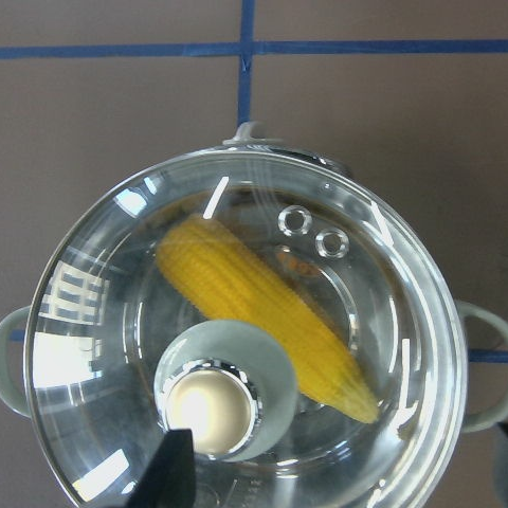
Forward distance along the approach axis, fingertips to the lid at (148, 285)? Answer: 16.6 centimeters
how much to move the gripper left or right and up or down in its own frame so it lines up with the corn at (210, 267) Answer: Left 7.0 centimeters, up 3.7 centimeters
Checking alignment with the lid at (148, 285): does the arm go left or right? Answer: Left
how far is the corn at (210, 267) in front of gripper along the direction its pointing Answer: 14.8 centimeters
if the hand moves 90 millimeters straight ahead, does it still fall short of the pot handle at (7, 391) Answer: Yep
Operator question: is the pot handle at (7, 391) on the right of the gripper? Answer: Nope
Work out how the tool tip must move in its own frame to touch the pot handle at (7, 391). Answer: Left 19.3 centimeters, down 3.8 centimeters, forward 13.6 centimeters
